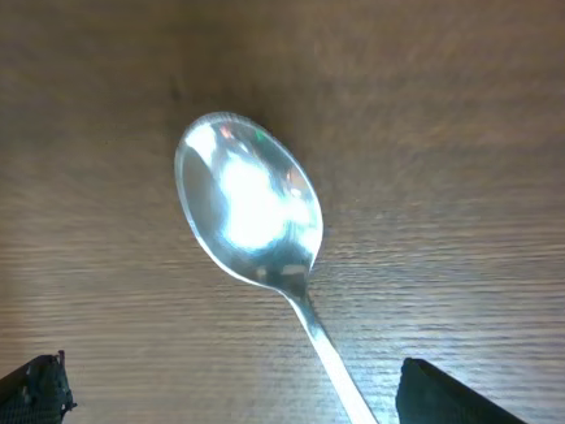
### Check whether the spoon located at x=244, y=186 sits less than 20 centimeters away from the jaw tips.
yes

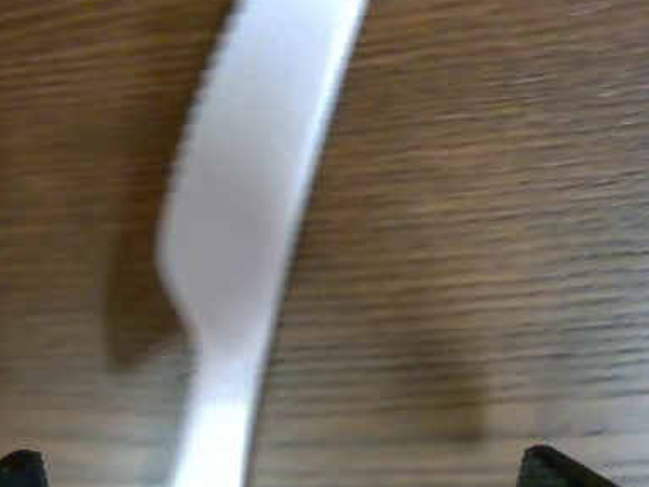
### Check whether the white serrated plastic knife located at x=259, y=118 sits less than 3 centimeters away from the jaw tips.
no

